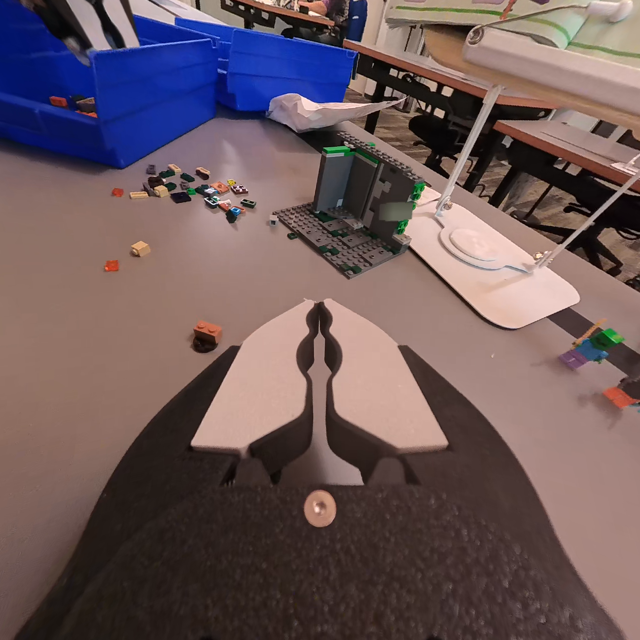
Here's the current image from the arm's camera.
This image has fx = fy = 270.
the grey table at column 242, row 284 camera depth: 231mm
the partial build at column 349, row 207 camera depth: 324mm
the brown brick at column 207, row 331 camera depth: 178mm
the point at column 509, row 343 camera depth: 244mm
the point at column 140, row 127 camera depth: 317mm
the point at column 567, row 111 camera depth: 2106mm
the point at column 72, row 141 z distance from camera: 283mm
